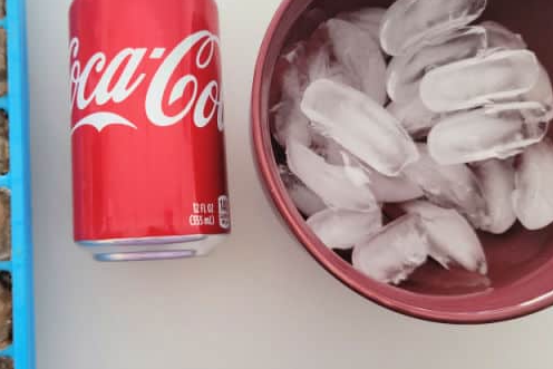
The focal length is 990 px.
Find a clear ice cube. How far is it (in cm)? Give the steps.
Pixel: (487, 133)
Edges: (428, 146), (544, 119)
Span in the image = √((544 - 428)² + (146 - 119)²) = 119 px
Actual span ≈ 4.8 cm
Distance = focal length × actual span / span in the image = 990 × 4.8 / 119 = 39.9 cm
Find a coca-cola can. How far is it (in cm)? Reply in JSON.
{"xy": [146, 110], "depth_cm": 38.3}
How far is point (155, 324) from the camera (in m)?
0.44
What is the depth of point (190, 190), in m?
0.38
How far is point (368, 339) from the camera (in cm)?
43.9
